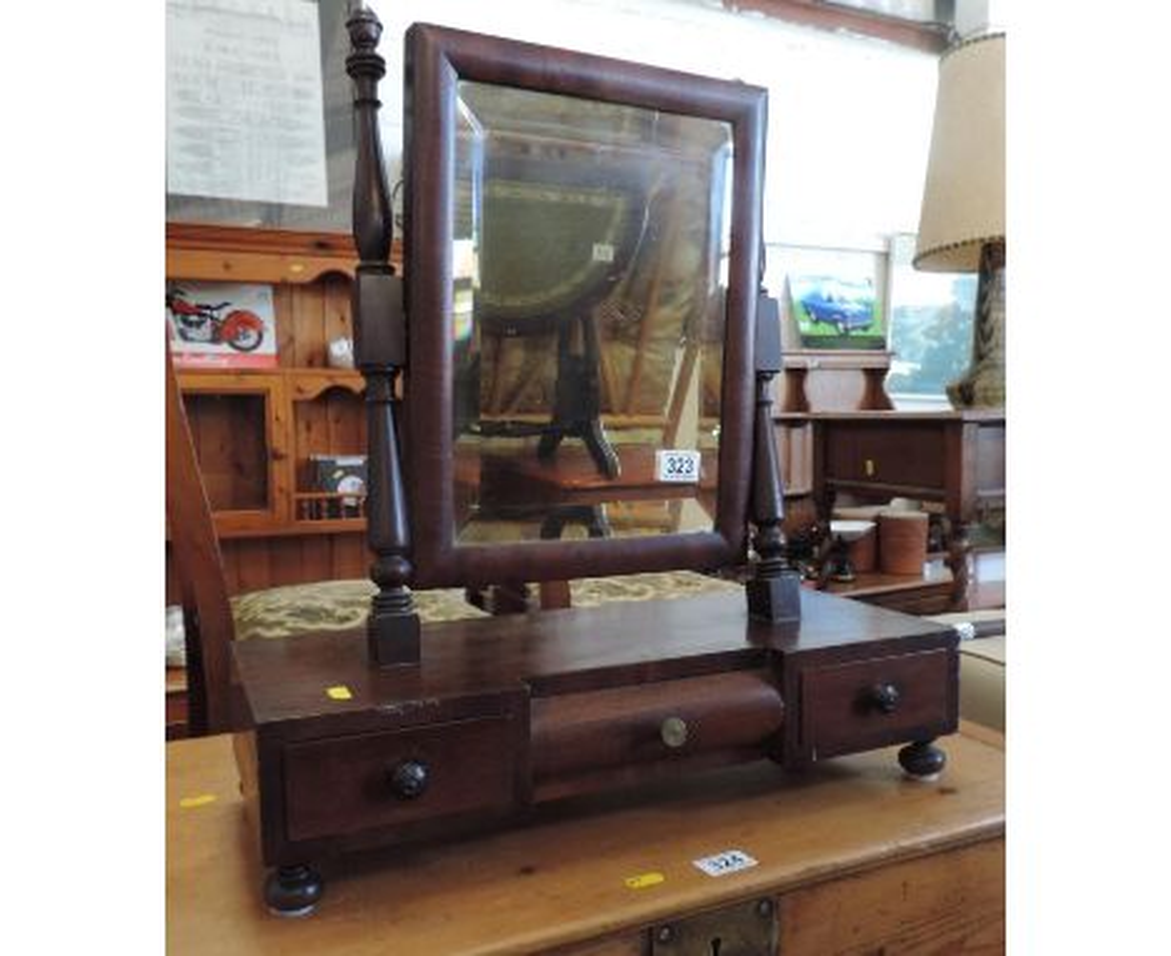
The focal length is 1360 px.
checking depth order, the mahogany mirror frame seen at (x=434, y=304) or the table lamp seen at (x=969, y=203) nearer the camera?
The mahogany mirror frame

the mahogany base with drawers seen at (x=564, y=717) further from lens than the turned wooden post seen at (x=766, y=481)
No

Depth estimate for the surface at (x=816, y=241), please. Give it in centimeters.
299 cm

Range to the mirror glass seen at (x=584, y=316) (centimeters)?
103 cm

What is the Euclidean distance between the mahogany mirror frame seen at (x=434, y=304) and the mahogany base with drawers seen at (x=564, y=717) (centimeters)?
30 cm

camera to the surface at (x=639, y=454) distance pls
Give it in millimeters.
1053 mm

